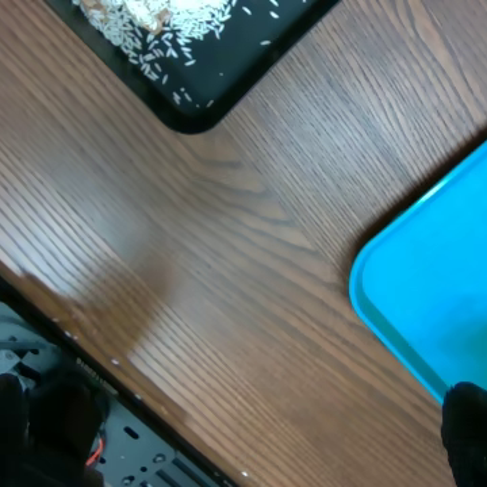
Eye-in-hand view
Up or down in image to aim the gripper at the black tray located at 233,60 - up
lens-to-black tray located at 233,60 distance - 12 inches
